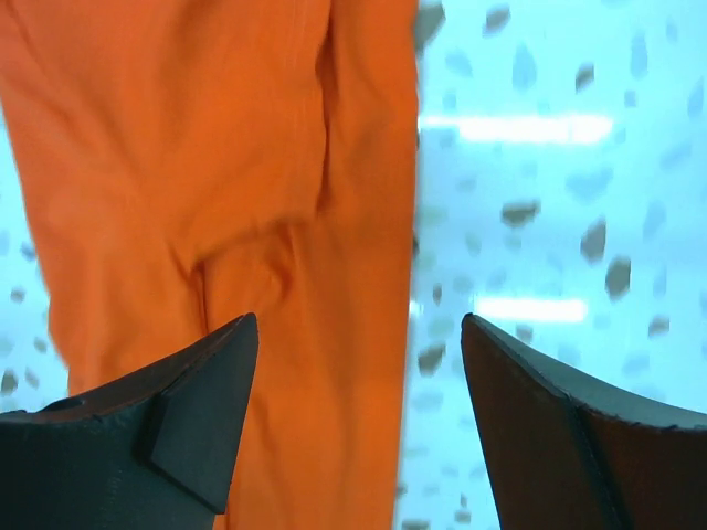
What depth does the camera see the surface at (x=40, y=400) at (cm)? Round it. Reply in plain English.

The estimated depth of the surface at (x=40, y=400) from the camera is 29cm.

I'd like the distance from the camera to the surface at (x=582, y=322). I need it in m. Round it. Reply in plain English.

The surface at (x=582, y=322) appears at a camera distance of 0.23m.

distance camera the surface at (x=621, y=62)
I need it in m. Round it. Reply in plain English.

Relative to the camera, the surface at (x=621, y=62) sits at a depth of 0.19m.

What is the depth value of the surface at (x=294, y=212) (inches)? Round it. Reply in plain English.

The depth of the surface at (x=294, y=212) is 8in.

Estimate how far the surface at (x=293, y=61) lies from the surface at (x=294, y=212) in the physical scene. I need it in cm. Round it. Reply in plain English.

The actual distance between the surface at (x=294, y=212) and the surface at (x=293, y=61) is close to 7cm.

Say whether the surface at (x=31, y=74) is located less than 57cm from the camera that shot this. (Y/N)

Y

